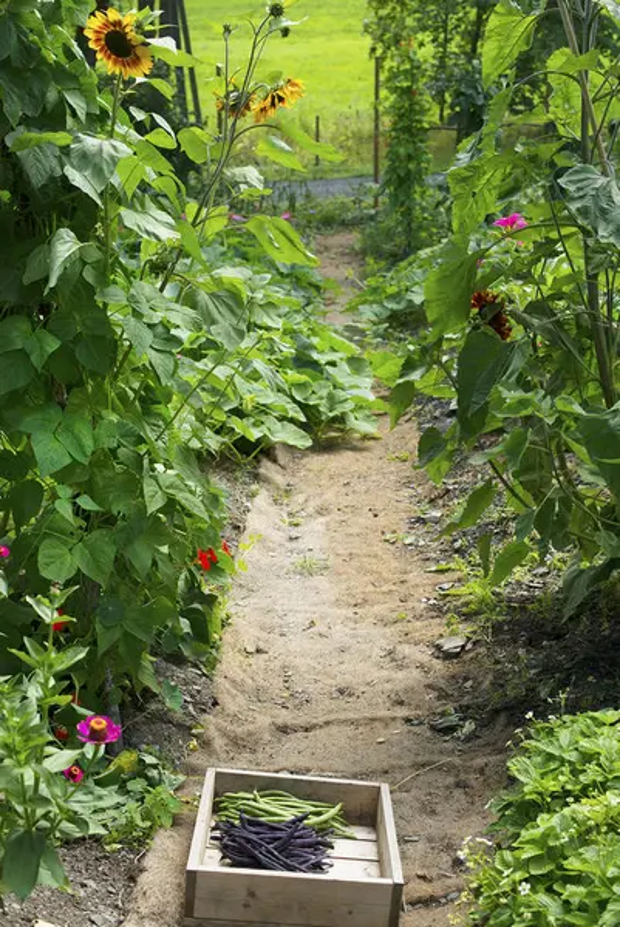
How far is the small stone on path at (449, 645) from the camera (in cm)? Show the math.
Edge pixels: (434, 645), (467, 644)
Real size ≈ 10.5 cm
Apparent size = √((467 − 434)² + (645 − 644)²) = 33 px
Focal length ≈ 1310 px
Depth = focal length × real size ÷ apparent size = 1310 × 10.5 ÷ 33 = 416.8 cm
